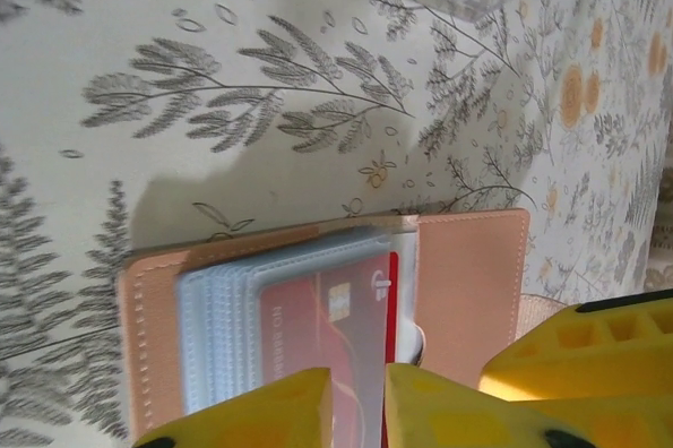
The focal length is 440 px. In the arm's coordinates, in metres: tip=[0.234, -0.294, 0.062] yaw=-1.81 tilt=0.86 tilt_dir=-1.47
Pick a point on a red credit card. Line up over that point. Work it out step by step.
Red credit card: at (326, 318)
Where the gripper would land: (273, 345)
Gap right in the image ≈ 0.018 m
Gap up in the image ≈ 0.001 m
Image right, in the arm's axes = (cos(yaw), sin(yaw)) = (cos(-1.81), sin(-1.81)) = (-0.237, -0.972)
Image up, in the arm's axes = (-sin(yaw), cos(yaw)) = (0.972, -0.237)
Move = gap right × image right + gap up × image up = 0.018 × (-0.237, -0.972) + 0.001 × (0.972, -0.237) = (-0.003, -0.018) m
Goal = tip + move = (0.234, -0.294) + (-0.003, -0.018) = (0.231, -0.312) m
Distance to move = √((-0.003)² + (-0.018)²) = 0.018 m
Lined up to begin with (within 0.02 m)? 0.018 < 0.02, so yes
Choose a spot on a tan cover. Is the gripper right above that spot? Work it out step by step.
Tan cover: at (472, 252)
Where the gripper would land: (273, 345)
Gap right in the image ≈ 0.114 m
Gap up in the image ≈ 0.000 m
Image right, in the arm's axes = (cos(yaw), sin(yaw)) = (cos(-1.81), sin(-1.81)) = (-0.237, -0.972)
Image up, in the arm's axes = (-sin(yaw), cos(yaw)) = (0.972, -0.237)
Move = gap right × image right + gap up × image up = 0.114 × (-0.237, -0.972) + 0.000 × (0.972, -0.237) = (-0.027, -0.111) m
Goal = tip + move = (0.234, -0.294) + (-0.027, -0.111) = (0.207, -0.405) m
Distance to move = √((-0.027)² + (-0.111)²) = 0.114 m
Lined up (within 0.02 m)? 0.114 ≥ 0.02, so no
